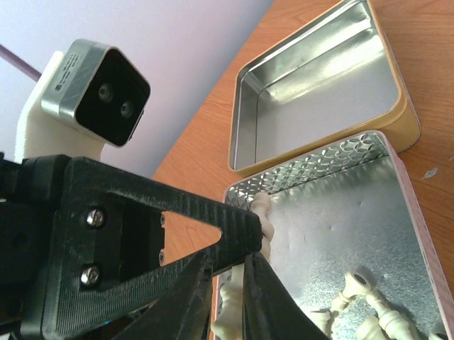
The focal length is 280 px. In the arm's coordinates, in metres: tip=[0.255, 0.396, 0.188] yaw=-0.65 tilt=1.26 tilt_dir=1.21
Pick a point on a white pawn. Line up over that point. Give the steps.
White pawn: at (357, 285)
Where the gripper would land: (239, 266)
Gap right in the image: about -0.011 m (measured in the arm's xy plane; from this camera angle, the point appears right of the landing spot)
Gap up in the image: about 0.027 m (measured in the arm's xy plane; from this camera angle, the point appears below the landing spot)
Image right, in the arm's axes = (cos(yaw), sin(yaw)) = (cos(-0.65), sin(-0.65)) = (0.796, -0.605)
Image up, in the arm's axes = (-sin(yaw), cos(yaw)) = (0.605, 0.796)
Move = gap right * image right + gap up * image up = -0.011 * (0.796, -0.605) + 0.027 * (0.605, 0.796) = (0.008, 0.028) m
New position = tip + move = (0.255, 0.396) + (0.008, 0.028) = (0.263, 0.424) m
Length of the move = sqrt(0.008^2 + 0.028^2) = 0.029 m
Lined up before the move (within 0.02 m)? 0.029 >= 0.02, so no
